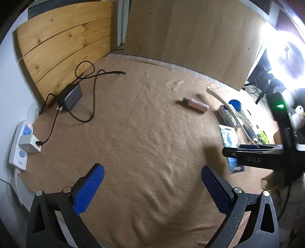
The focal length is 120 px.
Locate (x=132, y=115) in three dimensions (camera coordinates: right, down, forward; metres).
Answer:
(-0.045, -0.031, 0.258)

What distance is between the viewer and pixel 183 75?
0.38 m

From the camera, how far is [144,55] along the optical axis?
0.42 meters

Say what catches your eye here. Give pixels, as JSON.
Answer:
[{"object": "power strip", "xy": [16, 148]}]

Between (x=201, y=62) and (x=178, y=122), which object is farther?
(x=201, y=62)

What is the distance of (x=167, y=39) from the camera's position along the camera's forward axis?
14.06 inches

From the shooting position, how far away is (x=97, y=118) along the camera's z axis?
0.792ft

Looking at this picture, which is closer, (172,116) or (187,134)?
(187,134)

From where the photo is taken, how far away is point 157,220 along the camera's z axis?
15.2cm

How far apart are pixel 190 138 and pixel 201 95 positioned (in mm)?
173

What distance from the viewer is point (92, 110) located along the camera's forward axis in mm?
252

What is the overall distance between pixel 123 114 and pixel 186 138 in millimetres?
148

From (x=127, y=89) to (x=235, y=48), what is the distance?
0.45 metres

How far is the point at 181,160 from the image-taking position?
0.22m

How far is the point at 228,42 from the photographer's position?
11.21 inches

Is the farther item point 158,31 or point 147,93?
point 158,31

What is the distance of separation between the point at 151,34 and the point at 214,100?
34.9 cm

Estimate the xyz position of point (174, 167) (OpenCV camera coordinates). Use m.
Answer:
(0.039, 0.070, 0.207)
